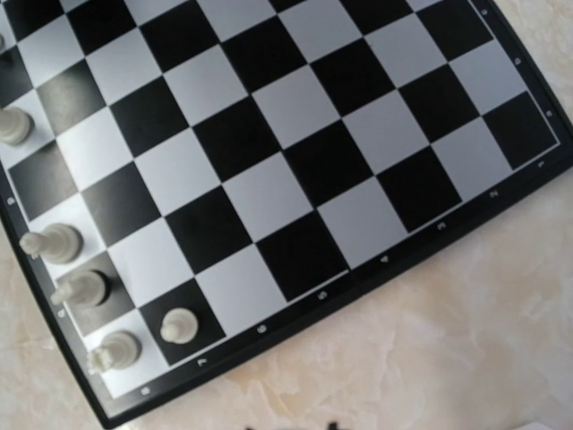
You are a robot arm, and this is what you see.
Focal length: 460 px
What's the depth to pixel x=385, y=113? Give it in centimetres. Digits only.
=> 21.4
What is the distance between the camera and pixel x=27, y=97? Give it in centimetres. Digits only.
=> 21.7
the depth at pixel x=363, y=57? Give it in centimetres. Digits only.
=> 21.7
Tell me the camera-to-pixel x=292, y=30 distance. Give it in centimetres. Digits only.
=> 21.8
